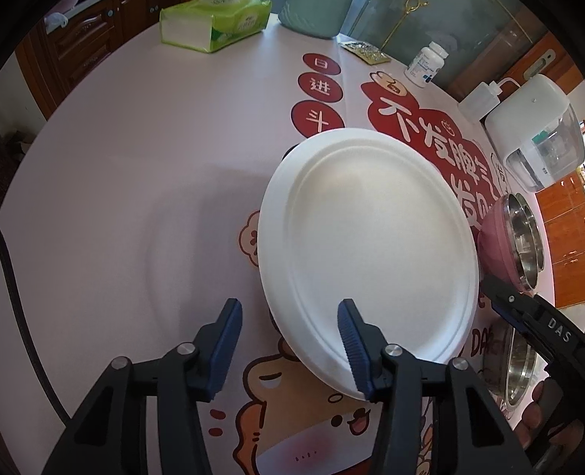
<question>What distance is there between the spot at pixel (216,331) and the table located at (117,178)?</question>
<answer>Around 143 mm.</answer>
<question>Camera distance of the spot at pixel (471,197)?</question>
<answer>Around 261 mm.</answer>
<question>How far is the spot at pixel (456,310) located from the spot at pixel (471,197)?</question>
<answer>Around 185 mm.</answer>
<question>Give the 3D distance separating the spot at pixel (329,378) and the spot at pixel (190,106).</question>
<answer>Around 240 mm.</answer>
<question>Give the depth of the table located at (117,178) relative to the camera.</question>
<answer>Around 138 mm.</answer>
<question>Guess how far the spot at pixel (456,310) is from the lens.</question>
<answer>Around 175 mm.</answer>
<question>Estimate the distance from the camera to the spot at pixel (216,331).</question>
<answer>Around 82 mm.</answer>
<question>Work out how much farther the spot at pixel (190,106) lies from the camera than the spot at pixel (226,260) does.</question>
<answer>Around 31 mm.</answer>
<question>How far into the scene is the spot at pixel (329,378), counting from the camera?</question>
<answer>Around 119 mm.</answer>
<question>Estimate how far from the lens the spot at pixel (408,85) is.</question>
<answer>Around 321 mm.</answer>
